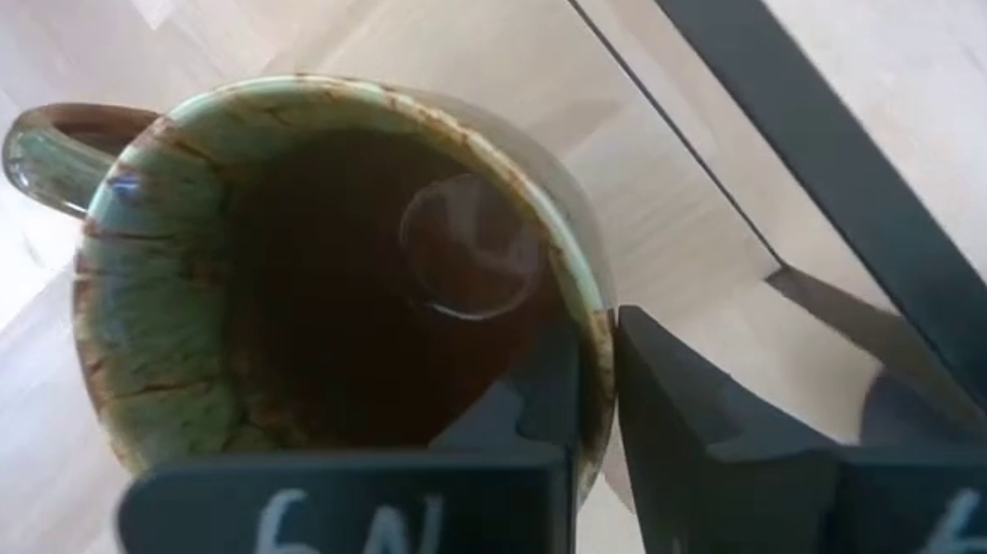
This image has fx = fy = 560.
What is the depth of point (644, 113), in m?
0.210
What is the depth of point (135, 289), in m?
0.111
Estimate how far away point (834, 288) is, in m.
0.246
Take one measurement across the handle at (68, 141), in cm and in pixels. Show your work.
True size ≈ 2.5 cm
Opposite edges: (30, 196), (96, 103)
Size in pixels = √((96 − 30)² + (196 − 103)²) = 114 px
